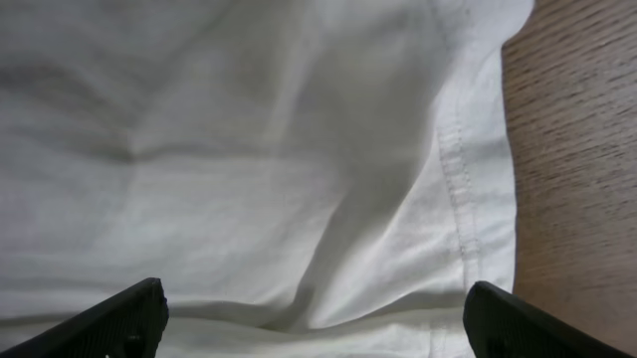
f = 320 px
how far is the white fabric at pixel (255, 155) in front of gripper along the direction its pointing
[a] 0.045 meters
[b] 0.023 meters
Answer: [a]
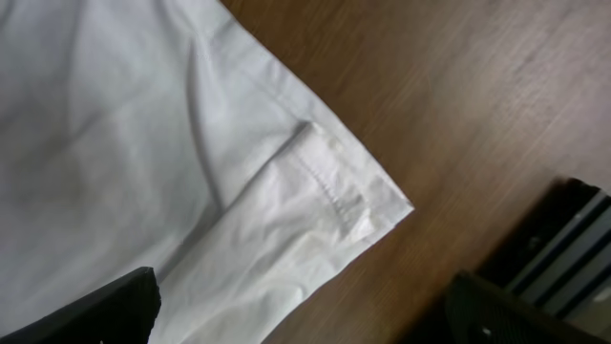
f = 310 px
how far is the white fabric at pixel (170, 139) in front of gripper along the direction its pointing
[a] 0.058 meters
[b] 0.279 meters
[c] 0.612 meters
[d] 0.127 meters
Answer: [d]
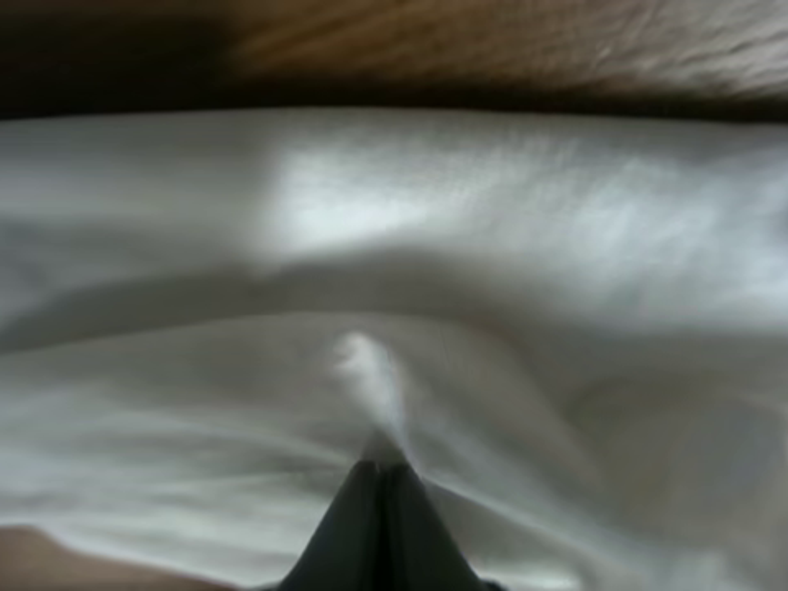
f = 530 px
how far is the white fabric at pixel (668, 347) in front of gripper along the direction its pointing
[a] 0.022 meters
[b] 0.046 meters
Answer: [a]
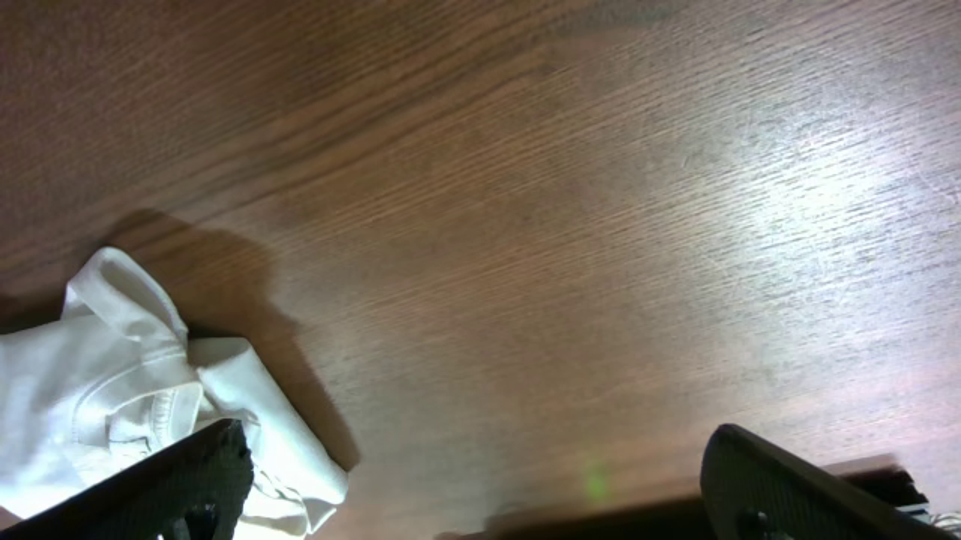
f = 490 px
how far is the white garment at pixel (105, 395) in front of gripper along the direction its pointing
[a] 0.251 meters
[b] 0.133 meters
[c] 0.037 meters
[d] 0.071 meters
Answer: [b]
